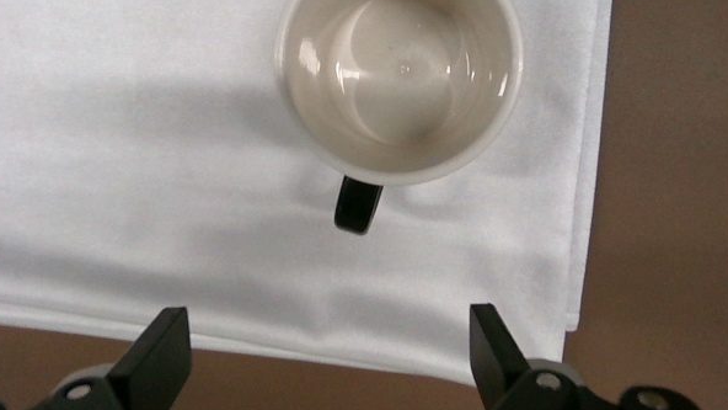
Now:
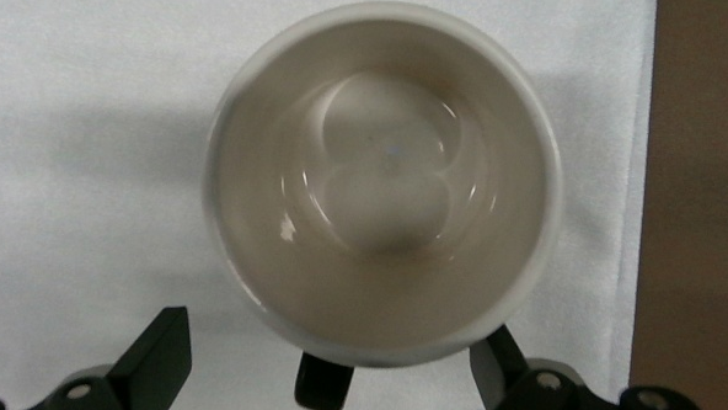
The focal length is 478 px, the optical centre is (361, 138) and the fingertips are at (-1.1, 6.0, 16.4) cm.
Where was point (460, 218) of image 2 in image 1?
[459, 109]
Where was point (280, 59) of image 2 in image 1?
out of view
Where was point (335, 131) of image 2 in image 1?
[361, 43]
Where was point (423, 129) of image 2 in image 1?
[431, 41]
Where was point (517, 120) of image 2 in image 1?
[499, 26]
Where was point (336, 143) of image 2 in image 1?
[362, 53]
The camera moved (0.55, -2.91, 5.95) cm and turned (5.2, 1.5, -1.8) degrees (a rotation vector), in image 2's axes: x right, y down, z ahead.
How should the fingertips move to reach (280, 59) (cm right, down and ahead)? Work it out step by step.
In image 1: out of view, so can't triangulate
Estimated depth ≈ 15.3 cm
Right of the camera = (x − centre x) × depth / focal length = (280 − 361) × 15.3 / 478 = -2.6 cm
Down from the camera = (y − centre y) × depth / focal length = (59 − 138) × 15.3 / 478 = -2.5 cm
Offset = (right, down, depth) − fingertips = (-2.6, -2.5, 15.3) − (-1.1, 6.0, 16.4) = (-1.5, -8.5, -1.1) cm
Is that point where the fingertips would close? no
